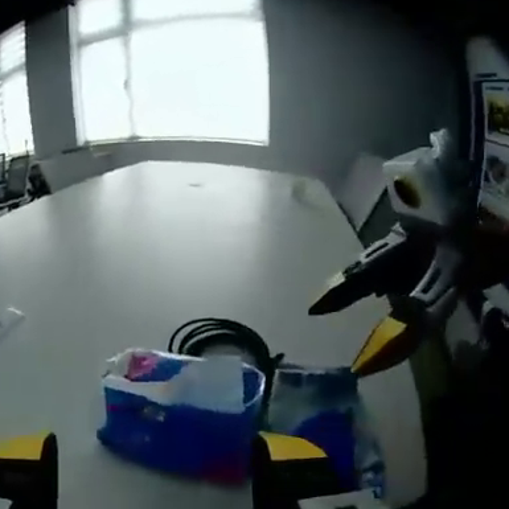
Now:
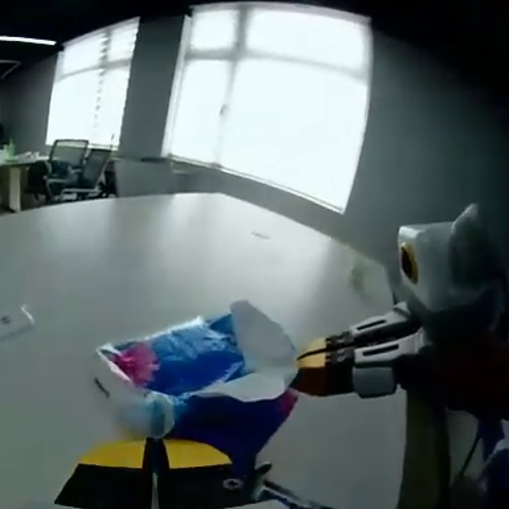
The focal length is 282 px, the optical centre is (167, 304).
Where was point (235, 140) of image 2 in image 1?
[146, 108]
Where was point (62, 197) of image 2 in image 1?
out of view
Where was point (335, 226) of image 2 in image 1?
[261, 158]
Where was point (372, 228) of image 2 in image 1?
[299, 149]
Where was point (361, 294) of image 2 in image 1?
[308, 207]
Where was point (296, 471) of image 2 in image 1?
[303, 360]
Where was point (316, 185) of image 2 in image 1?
[234, 127]
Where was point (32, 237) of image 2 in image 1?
out of view
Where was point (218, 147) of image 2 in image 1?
[131, 120]
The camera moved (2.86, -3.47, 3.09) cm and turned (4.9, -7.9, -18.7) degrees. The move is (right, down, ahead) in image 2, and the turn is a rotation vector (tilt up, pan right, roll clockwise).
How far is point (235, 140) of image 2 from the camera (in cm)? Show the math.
In image 1: (146, 108)
Lens distortion: too large to triangulate
Depth ≈ 210.2 cm
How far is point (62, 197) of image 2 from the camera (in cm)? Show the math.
In image 1: out of view, so can't triangulate
Depth ≈ 230.3 cm
